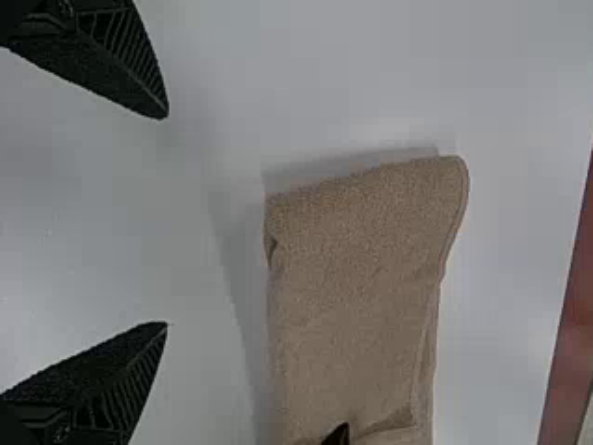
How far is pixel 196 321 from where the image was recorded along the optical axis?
292 millimetres

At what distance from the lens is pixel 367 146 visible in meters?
0.30

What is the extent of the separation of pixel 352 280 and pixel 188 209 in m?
0.14

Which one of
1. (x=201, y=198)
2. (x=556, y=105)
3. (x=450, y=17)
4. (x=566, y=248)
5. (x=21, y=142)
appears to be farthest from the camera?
(x=566, y=248)

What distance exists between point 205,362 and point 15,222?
158 millimetres

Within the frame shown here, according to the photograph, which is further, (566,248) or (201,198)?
(566,248)

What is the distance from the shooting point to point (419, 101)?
31.1cm

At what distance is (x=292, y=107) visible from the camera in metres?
0.27

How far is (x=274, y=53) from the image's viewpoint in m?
0.25

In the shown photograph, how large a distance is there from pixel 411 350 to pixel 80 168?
1.055ft

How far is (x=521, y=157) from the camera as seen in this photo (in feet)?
1.30

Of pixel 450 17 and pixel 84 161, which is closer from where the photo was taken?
pixel 84 161

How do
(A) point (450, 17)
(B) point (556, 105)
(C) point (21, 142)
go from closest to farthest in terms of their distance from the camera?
(C) point (21, 142) < (A) point (450, 17) < (B) point (556, 105)

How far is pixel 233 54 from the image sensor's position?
0.24 m

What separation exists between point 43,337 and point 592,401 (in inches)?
175.45

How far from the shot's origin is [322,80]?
268 millimetres

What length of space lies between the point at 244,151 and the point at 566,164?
387 mm

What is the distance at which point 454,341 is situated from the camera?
462 mm

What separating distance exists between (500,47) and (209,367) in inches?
14.00

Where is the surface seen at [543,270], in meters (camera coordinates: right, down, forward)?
(0.325, 0.064, 0.503)

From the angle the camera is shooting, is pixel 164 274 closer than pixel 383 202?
Yes

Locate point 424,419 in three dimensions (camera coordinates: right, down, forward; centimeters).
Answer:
(14.7, 22.5, 44.8)

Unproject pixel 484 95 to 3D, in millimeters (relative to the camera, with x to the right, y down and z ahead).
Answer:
(166, -112, 342)
